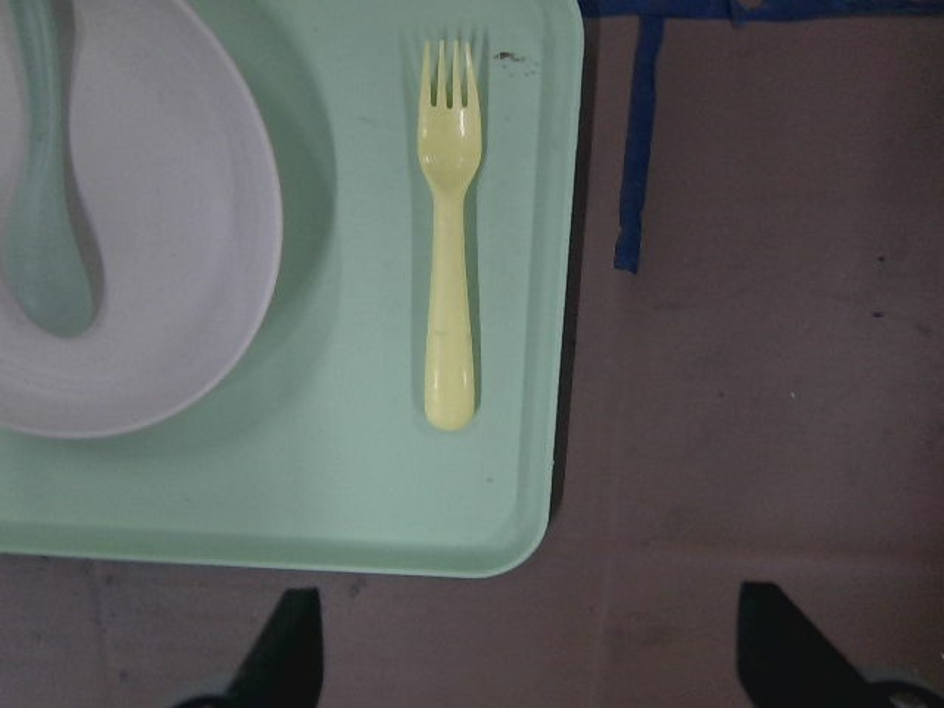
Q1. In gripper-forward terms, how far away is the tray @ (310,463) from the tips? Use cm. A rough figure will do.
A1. 15 cm.

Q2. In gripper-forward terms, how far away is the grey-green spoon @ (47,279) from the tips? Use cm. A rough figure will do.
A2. 13 cm.

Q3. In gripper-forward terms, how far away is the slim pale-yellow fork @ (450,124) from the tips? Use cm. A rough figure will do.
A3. 12 cm.

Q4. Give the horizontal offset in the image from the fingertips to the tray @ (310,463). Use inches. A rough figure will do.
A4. Left: 4 in.

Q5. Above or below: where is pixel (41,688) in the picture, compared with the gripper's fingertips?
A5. Below.

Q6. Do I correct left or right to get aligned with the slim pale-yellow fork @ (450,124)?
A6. Left.

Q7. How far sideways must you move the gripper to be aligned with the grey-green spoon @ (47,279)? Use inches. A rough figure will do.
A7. Left: 7 in.

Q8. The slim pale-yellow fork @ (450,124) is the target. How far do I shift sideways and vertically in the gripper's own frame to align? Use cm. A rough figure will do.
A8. Left: 2 cm; up: 14 cm.

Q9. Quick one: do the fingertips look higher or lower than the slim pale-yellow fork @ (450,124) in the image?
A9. Lower.

